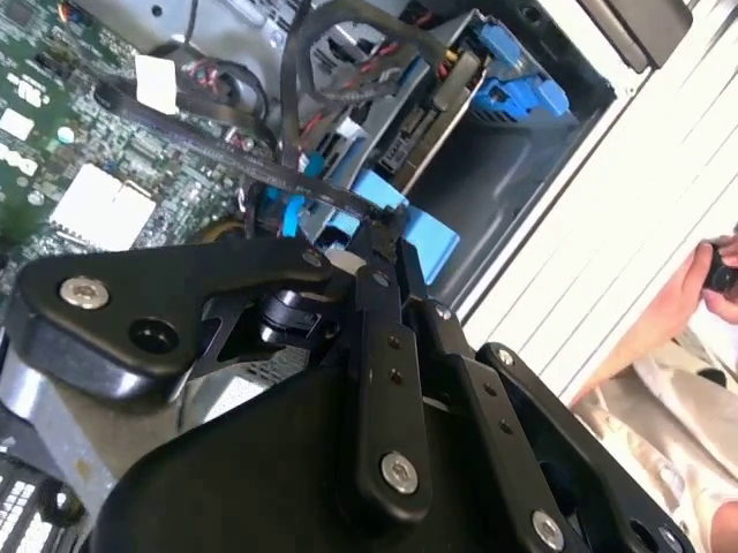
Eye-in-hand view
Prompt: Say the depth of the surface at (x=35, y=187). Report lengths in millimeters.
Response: 265 millimeters

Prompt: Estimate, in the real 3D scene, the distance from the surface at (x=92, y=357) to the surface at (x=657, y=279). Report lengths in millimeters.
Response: 509 millimeters

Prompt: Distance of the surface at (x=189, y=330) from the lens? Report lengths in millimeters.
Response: 73 millimeters

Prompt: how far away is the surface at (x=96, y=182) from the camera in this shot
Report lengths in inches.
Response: 10.5 inches

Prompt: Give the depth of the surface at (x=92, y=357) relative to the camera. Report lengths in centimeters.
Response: 6.2 centimeters

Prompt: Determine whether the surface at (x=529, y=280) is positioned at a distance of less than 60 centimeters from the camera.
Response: yep

